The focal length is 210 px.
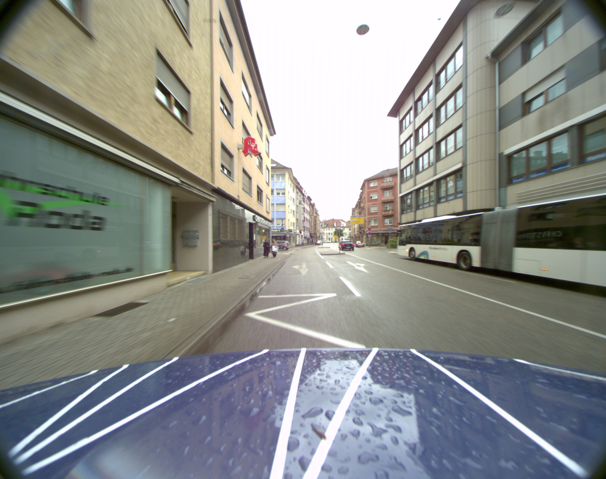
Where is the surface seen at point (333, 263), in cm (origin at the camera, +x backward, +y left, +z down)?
(-1469, -201, 145)

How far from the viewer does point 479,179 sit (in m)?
14.6

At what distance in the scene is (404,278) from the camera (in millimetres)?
8533

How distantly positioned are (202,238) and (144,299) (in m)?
3.84

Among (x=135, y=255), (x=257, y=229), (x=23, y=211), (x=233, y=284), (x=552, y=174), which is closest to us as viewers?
(x=23, y=211)

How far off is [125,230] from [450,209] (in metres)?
20.2

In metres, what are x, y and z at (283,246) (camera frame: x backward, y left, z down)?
(-33.82, 3.23, 0.75)

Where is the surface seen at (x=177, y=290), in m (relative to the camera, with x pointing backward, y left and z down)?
(-6.77, 4.05, 1.54)

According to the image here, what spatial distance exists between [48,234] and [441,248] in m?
14.8

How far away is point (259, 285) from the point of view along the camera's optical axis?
25.2 feet

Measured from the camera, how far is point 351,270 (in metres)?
11.3

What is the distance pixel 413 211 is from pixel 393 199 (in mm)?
26591

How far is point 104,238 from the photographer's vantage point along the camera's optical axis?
14.8 ft

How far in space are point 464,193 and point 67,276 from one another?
20.1 meters

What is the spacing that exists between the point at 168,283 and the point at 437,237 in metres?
13.9

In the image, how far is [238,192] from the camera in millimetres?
12878

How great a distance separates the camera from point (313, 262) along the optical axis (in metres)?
15.5

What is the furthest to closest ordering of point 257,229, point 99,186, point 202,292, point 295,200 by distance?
1. point 295,200
2. point 257,229
3. point 202,292
4. point 99,186

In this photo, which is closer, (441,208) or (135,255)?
(135,255)

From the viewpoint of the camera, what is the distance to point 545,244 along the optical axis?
8.62 metres

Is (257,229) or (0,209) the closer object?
(0,209)

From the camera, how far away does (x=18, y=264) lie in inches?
121
